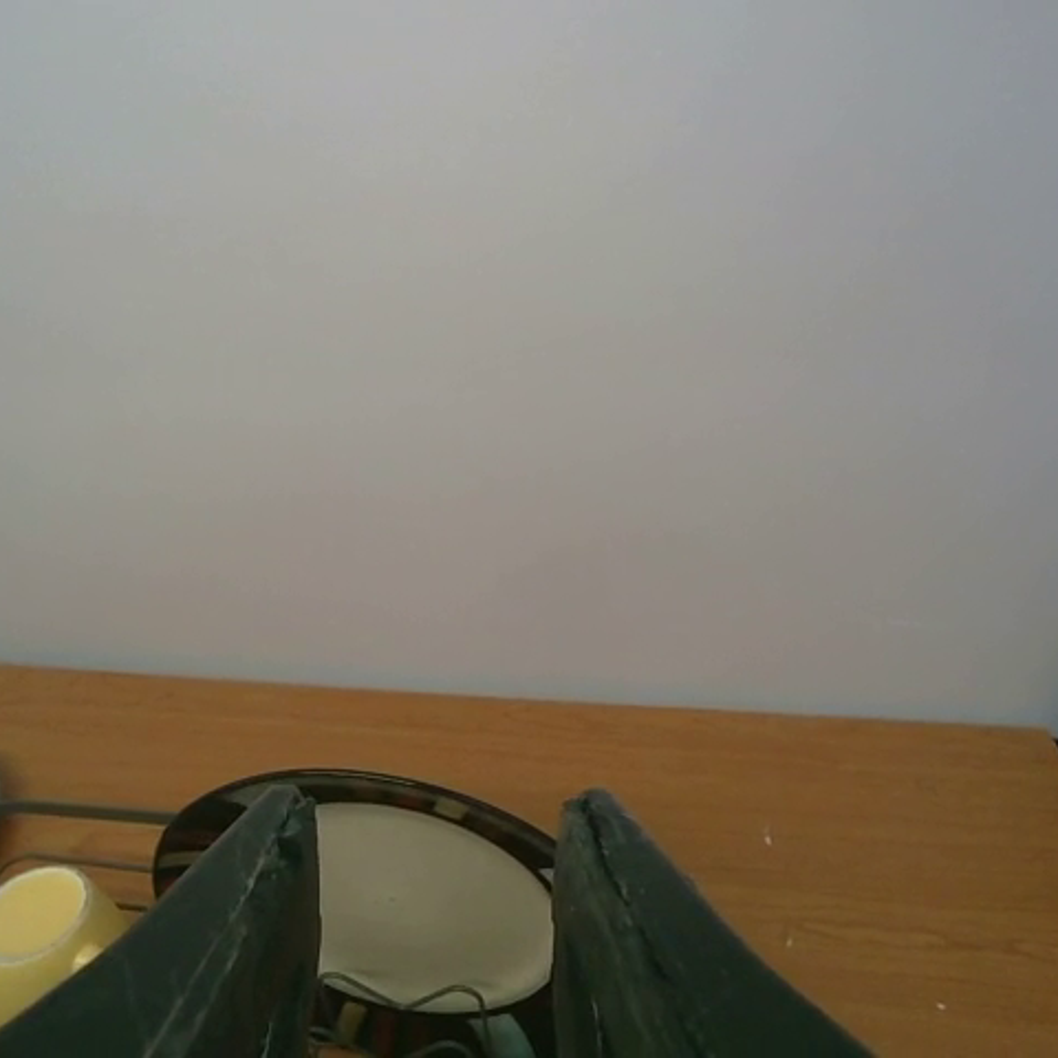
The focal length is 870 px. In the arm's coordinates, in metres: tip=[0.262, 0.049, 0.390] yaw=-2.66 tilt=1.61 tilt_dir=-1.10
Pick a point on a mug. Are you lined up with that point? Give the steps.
Mug: pixel (45, 924)
Going straight down, the gripper lands: below the image
Offset right in the image ≈ -0.207 m
Offset up in the image ≈ 0.211 m
Image right, in the arm's axes = (cos(yaw), sin(yaw)) = (cos(-2.66), sin(-2.66)) = (-0.886, -0.463)
Image up, in the arm's axes = (-sin(yaw), cos(yaw)) = (0.463, -0.886)
Move = offset right × image right + offset up × image up = -0.207 × (-0.886, -0.463) + 0.211 × (0.463, -0.886) = (0.281, -0.091) m
Goal = tip + move = (0.262, 0.049) + (0.281, -0.091) = (0.543, -0.042) m
Distance to move = √(0.281² + (-0.091)²) = 0.295 m
Lined up (within 0.02 m)? 0.295 ≥ 0.02, so no
